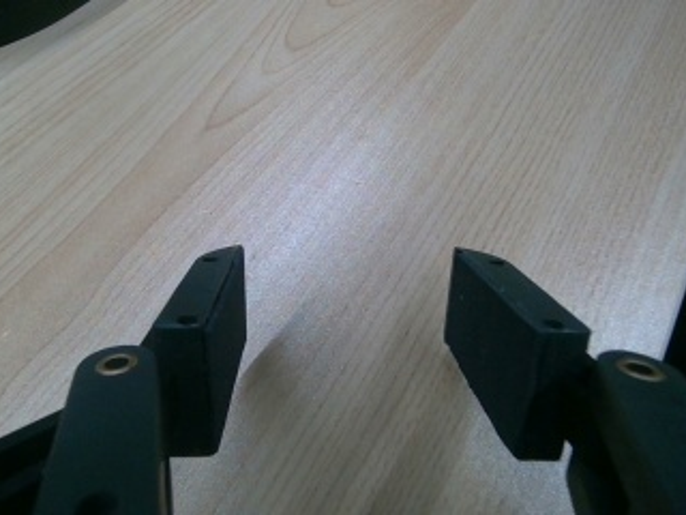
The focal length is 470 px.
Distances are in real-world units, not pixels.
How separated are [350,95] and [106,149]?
0.272ft

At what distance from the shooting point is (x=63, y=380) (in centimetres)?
10.9

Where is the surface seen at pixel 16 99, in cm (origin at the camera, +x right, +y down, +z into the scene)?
(-11.9, -5.7, 15.8)

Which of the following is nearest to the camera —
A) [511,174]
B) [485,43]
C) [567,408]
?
[567,408]

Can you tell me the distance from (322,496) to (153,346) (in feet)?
0.176

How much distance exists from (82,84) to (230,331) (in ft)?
0.435

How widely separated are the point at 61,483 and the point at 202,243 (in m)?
0.089

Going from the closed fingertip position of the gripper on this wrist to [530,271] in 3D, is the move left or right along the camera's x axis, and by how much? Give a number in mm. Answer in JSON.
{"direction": "right", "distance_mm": 49}

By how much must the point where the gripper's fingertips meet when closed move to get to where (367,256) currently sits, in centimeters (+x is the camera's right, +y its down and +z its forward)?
(0.7, -0.8, 1.3)

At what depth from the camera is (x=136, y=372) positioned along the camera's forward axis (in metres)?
0.062

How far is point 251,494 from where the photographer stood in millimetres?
98

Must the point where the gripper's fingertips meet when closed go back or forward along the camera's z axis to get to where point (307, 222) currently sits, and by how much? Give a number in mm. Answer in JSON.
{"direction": "forward", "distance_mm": 18}

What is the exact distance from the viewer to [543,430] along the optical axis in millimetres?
74

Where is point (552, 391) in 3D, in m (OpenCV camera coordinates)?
(0.031, 0.020, 0.072)

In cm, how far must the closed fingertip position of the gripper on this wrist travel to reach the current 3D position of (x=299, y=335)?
1.6

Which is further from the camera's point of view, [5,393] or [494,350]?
[5,393]

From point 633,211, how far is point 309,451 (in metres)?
0.108

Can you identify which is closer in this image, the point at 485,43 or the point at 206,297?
the point at 206,297

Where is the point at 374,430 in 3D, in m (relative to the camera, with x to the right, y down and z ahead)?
(0.007, 0.039, 0.106)

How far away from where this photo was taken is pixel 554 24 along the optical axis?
173 millimetres

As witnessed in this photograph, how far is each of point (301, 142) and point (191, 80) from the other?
51 millimetres

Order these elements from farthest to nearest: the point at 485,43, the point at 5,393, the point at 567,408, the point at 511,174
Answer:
the point at 485,43
the point at 511,174
the point at 5,393
the point at 567,408

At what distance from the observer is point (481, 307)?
85 millimetres

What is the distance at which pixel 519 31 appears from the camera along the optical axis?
0.564 feet

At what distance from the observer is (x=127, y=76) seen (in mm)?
163

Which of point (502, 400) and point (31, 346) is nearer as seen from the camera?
point (502, 400)

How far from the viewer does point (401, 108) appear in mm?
154
